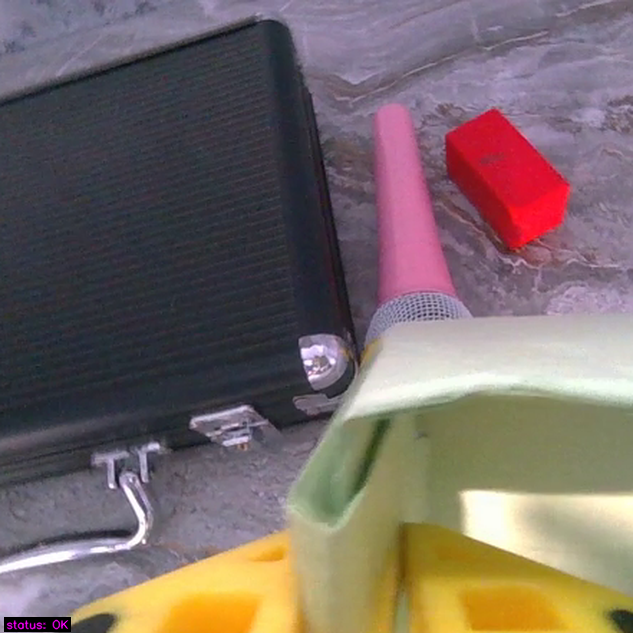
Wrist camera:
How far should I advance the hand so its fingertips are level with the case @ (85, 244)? 6.7 inches
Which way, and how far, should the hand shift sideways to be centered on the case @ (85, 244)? 4.7 inches to the left
